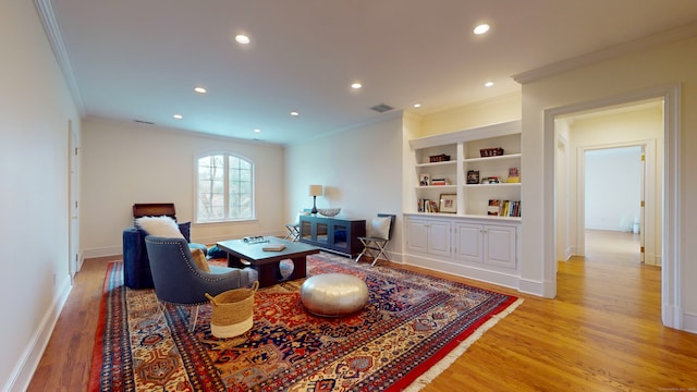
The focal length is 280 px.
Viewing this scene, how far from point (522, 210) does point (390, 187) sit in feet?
7.32

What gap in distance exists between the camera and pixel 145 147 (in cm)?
606

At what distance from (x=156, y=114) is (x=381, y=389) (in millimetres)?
5765

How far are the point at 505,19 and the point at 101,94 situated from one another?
17.3 ft

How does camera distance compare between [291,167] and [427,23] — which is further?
[291,167]

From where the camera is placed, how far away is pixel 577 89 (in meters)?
3.19

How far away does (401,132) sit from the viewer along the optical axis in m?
5.09

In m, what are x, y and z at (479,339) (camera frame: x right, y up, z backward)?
(1.13, -1.23, -2.43)

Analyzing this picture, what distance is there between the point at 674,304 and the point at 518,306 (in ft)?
4.17

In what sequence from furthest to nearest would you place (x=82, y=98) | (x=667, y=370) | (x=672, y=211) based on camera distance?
(x=82, y=98)
(x=672, y=211)
(x=667, y=370)

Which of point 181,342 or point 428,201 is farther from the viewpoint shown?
point 428,201

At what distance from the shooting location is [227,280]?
263 cm

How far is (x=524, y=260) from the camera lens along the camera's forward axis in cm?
359

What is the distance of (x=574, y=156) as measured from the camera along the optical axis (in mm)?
5625

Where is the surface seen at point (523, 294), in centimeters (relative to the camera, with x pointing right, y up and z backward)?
(217, -122, -351)

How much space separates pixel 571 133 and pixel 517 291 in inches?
156

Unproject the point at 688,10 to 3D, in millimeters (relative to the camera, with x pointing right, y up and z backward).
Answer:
(2775, 1514, -2311)

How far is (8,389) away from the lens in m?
1.63

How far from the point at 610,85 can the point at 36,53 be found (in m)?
5.30

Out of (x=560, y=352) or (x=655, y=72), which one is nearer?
(x=560, y=352)

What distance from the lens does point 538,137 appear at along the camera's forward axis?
137 inches

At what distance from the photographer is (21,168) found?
1921mm

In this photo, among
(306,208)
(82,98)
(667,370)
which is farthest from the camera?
(306,208)
